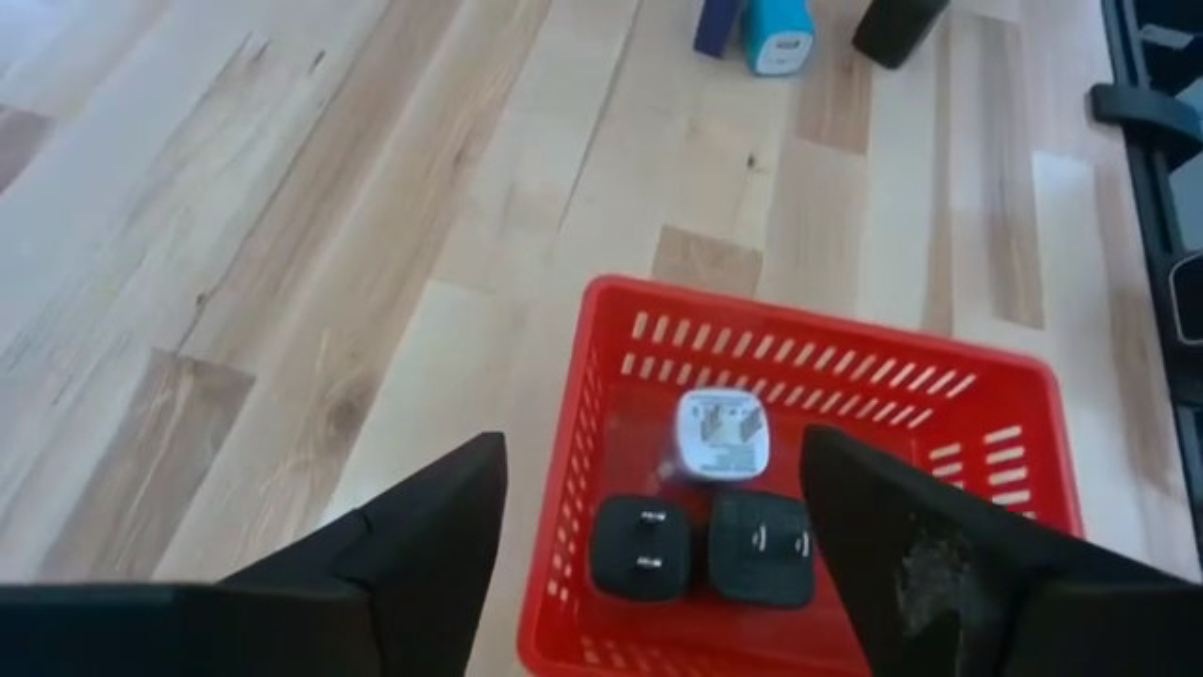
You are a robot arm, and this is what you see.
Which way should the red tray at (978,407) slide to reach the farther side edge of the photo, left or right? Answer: left
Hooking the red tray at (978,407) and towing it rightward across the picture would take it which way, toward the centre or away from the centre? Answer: away from the centre
